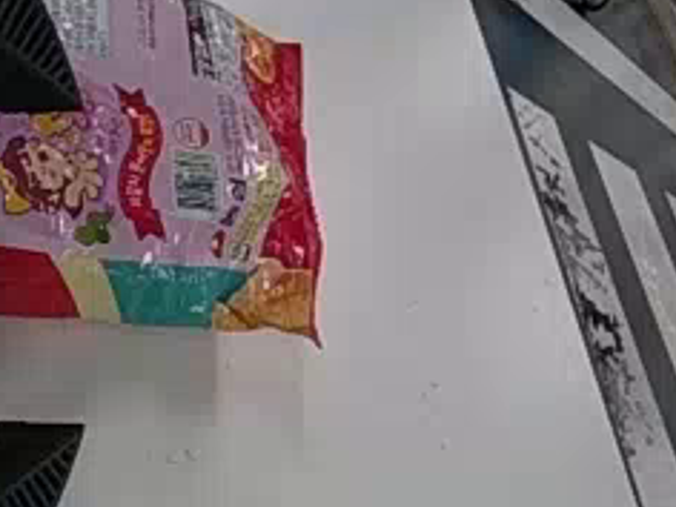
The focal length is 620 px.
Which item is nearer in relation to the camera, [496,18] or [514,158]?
[514,158]

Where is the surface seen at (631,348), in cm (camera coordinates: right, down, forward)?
(117.8, 38.2, 256.4)

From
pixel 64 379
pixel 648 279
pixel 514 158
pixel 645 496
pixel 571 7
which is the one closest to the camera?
pixel 64 379

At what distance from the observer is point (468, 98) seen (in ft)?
1.92

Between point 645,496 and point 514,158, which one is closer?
point 514,158

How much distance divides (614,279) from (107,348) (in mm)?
2815

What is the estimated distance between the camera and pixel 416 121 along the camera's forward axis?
0.50m

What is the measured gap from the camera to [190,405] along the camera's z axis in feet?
0.85

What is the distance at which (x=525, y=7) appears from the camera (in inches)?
143.75

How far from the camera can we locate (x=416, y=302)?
1.305ft

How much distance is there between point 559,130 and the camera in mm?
3112

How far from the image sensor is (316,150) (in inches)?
15.61

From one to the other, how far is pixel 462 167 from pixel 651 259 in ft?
10.09

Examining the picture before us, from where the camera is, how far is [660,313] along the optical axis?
296.0 cm

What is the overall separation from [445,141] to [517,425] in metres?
0.23

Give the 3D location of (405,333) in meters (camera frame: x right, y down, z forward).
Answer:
(0.040, 0.048, 0.377)

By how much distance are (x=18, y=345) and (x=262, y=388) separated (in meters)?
0.11

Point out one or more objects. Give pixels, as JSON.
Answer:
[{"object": "snack bag", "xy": [173, 167]}]
